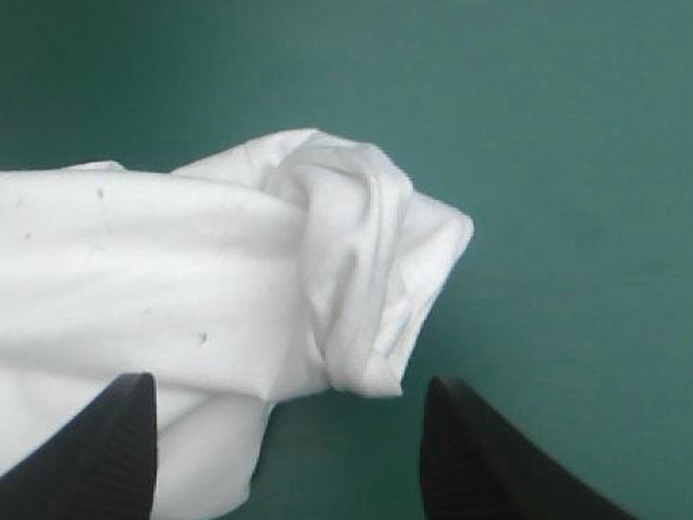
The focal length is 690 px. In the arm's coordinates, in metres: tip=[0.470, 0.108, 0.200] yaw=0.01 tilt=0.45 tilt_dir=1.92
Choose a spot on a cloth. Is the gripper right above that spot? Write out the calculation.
Cloth: at (269, 274)
Spot straight below the gripper: (316, 386)
Offset right in the image ≈ -0.015 m
Offset up in the image ≈ 0.027 m
Image right, in the arm's axes = (cos(yaw), sin(yaw)) = (cos(0.01), sin(0.01)) = (1.000, 0.010)
Image up, in the arm's axes = (-sin(yaw), cos(yaw)) = (-0.010, 1.000)
Move = offset right × image right + offset up × image up = -0.015 × (1.000, 0.010) + 0.027 × (-0.010, 1.000) = (-0.015, 0.027) m
Goal = tip + move = (0.470, 0.108) + (-0.015, 0.027) = (0.455, 0.135) m
Length of the move = √((-0.015)² + 0.027²) = 0.031 m
Lined up (within 0.02 m)? 0.031 ≥ 0.02, so no
